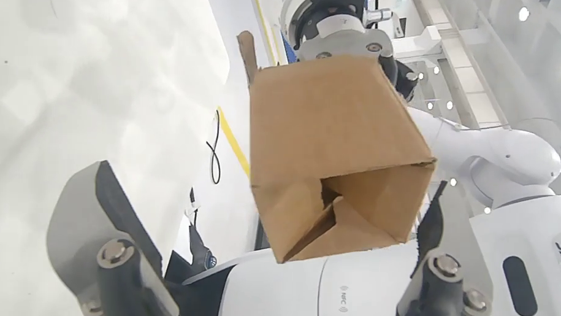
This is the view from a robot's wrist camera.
[request] How wide is the carton from the gripper's point of view? Measure in millimetres.
[reply] 79 mm
[request] Give me the depth of the carton. Measure in millimetres.
[reply] 135 mm
[request] How long would the carton be if I held it up to a ruler? Measure in millimetres.
[reply] 120 mm
